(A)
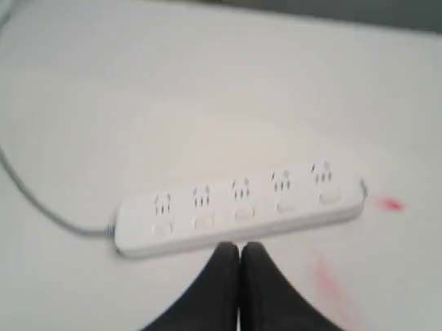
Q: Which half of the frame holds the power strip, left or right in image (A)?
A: right
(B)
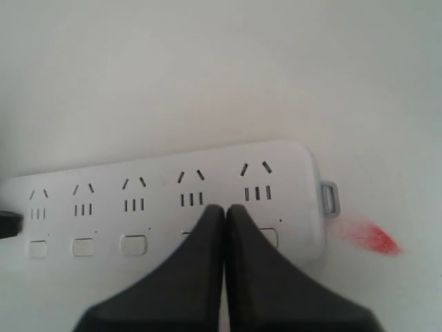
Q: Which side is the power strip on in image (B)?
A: left
